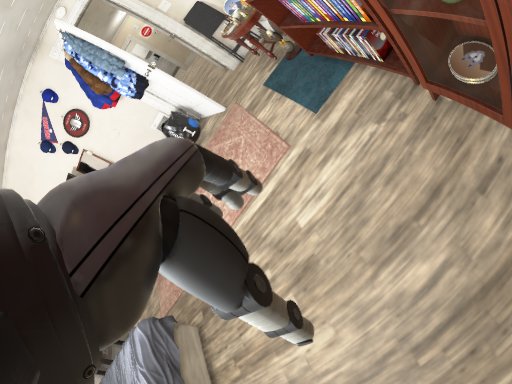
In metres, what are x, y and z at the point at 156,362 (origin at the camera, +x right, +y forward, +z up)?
(-0.519, 1.028, -0.889)

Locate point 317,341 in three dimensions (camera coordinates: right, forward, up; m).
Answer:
(0.236, 0.827, -0.574)

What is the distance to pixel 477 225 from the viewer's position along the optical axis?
0.546m

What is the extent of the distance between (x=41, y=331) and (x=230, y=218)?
161.0 centimetres

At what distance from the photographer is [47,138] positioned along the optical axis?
2442mm

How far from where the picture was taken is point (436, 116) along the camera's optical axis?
763mm

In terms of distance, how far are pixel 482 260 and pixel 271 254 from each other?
928 mm

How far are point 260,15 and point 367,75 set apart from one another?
1121mm

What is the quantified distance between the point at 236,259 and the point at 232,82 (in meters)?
2.922

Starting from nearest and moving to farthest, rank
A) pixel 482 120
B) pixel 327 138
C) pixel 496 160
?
pixel 496 160 < pixel 482 120 < pixel 327 138

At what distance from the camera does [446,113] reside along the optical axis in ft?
2.392

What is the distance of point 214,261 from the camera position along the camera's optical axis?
79 mm

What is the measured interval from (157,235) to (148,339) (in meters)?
1.440

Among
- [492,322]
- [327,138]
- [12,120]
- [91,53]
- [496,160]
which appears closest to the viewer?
[492,322]

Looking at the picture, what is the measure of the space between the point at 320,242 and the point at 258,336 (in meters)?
0.543

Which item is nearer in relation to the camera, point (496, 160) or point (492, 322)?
point (492, 322)

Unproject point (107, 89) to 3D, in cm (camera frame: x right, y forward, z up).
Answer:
(-152.3, 211.5, 105.1)

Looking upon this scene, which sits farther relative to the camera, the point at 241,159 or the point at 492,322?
the point at 241,159

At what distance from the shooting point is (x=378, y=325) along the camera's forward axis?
68.2 cm

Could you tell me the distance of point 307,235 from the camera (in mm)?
1085

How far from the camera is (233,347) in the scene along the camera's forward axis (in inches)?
45.26

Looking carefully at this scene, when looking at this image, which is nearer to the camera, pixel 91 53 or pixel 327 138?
pixel 327 138

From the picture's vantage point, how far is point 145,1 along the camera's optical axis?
2055 mm
